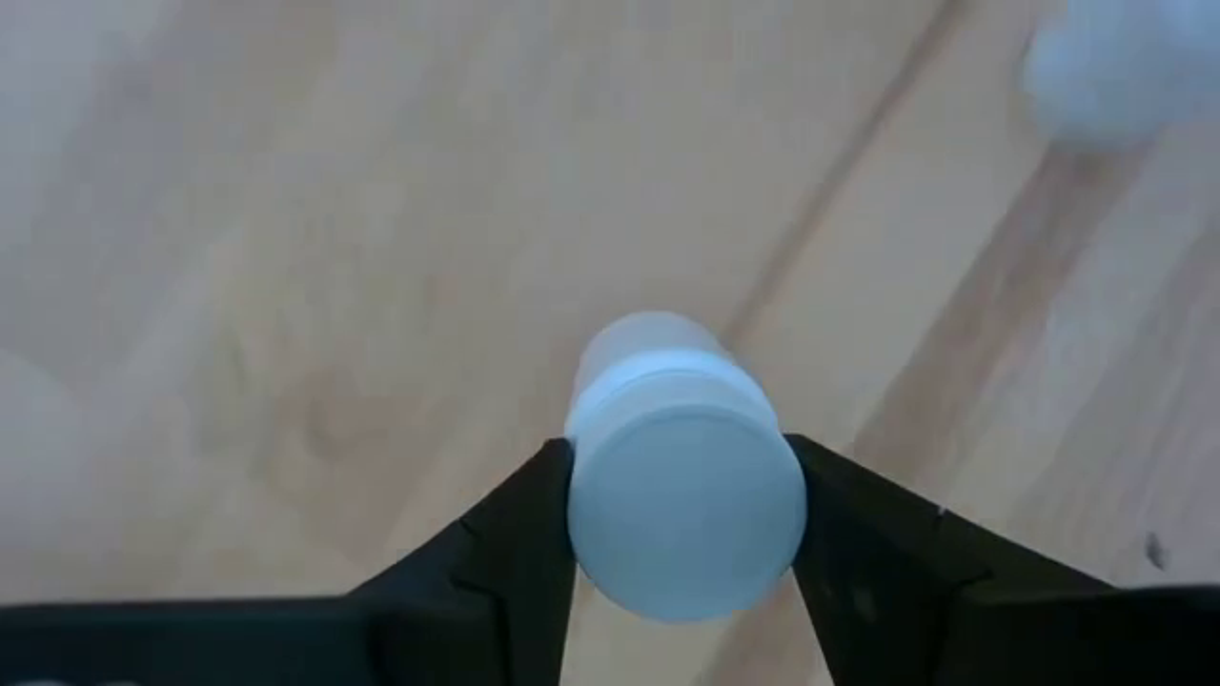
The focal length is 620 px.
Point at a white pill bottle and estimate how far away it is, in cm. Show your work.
Location: (679, 475)
Endpoints: (572, 470), (797, 461)
Apparent span = √((797 - 572)² + (470 - 461)²) = 225 px
True span ≈ 3.4 cm
Distance = focal length · true span / apparent span = 620 · 3.4 / 225 = 9.4 cm
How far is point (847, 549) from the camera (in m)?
0.08
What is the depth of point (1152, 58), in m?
0.13
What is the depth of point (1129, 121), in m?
0.15
